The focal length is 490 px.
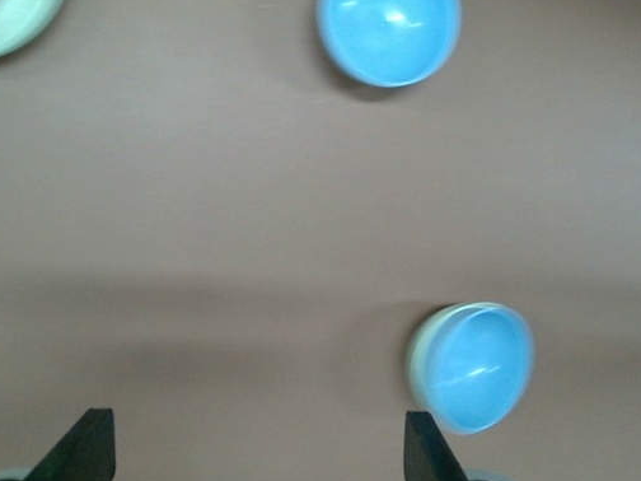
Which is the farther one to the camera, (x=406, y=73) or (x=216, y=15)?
(x=406, y=73)

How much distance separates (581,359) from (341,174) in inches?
15.76

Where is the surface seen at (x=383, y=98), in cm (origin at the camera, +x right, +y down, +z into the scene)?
(6.7, -15.1, 52.8)

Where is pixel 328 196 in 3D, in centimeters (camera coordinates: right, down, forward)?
(0.8, -4.7, 52.4)

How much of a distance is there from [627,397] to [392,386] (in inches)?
13.42

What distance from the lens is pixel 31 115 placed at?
43.5cm

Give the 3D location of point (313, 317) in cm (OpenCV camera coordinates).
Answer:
(-0.8, 8.3, 53.7)

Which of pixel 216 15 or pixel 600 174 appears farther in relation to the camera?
pixel 600 174

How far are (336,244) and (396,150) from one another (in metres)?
0.121

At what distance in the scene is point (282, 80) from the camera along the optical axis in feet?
1.627

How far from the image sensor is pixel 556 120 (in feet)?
1.932

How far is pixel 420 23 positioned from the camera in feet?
1.678

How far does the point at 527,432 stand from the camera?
63.7cm

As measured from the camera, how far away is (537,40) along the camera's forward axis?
0.569m

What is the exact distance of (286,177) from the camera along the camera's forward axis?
0.509m

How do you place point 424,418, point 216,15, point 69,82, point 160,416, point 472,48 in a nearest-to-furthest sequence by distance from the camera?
point 424,418 < point 69,82 < point 216,15 < point 160,416 < point 472,48

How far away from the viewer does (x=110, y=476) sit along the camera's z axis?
5.62 inches

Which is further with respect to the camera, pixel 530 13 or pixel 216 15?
pixel 530 13

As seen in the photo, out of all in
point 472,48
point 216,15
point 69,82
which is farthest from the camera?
point 472,48

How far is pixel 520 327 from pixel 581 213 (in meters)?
0.177

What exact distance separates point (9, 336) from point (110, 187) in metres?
0.170

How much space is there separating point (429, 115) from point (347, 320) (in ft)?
0.793

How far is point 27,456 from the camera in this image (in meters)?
0.469
